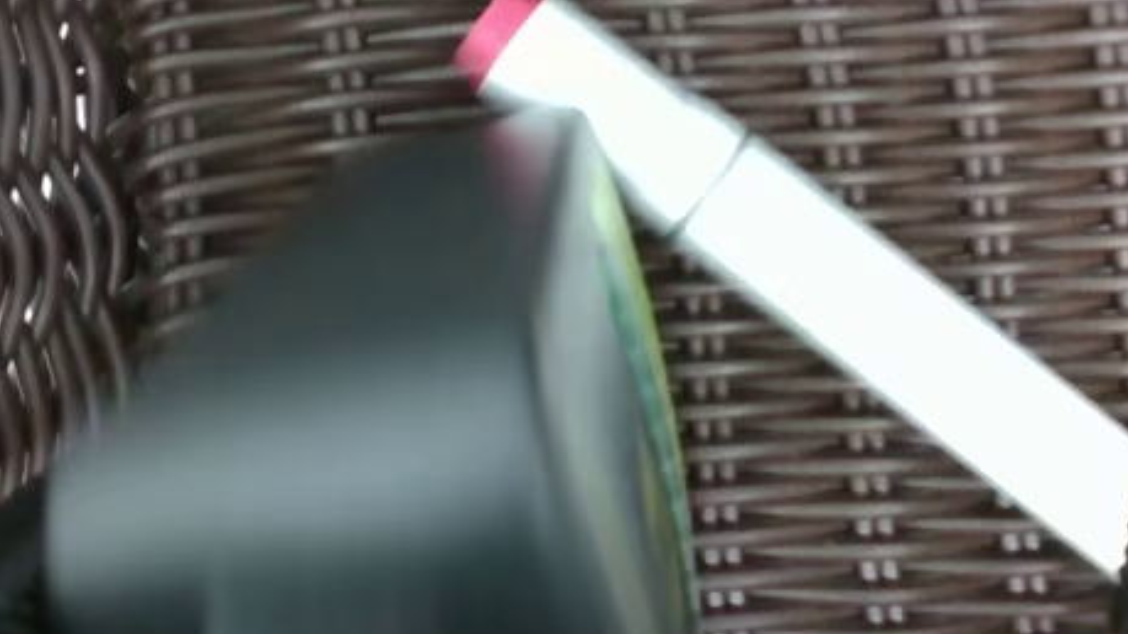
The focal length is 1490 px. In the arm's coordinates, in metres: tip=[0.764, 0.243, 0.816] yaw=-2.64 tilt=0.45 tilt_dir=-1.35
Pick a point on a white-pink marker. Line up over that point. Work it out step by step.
White-pink marker: pixel (787, 256)
Going straight down, the gripper lands at: (538, 355)
Error right in the image ~ 0.032 m
Error up in the image ~ 0.014 m
Image right, in the arm's axes = (cos(yaw), sin(yaw)) = (cos(-2.64), sin(-2.64)) = (-0.877, -0.481)
Image up, in the arm's axes = (-sin(yaw), cos(yaw)) = (0.481, -0.877)
Move = error right * image right + error up * image up = 0.032 * (-0.877, -0.481) + 0.014 * (0.481, -0.877) = (-0.021, -0.028) m
Target = tip + move = (0.764, 0.243) + (-0.021, -0.028) = (0.743, 0.215) m
Distance to move = sqrt((-0.021)**2 + (-0.028)**2) = 0.035 m
Lined up before moving (within 0.02 m)? 0.035 >= 0.02, so no
